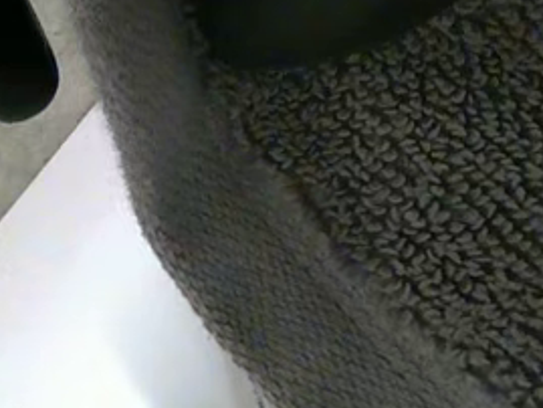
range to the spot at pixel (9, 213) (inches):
19.8
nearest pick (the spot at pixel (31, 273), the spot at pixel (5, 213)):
spot at pixel (31, 273)
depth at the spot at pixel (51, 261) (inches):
15.0
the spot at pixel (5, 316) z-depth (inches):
15.0
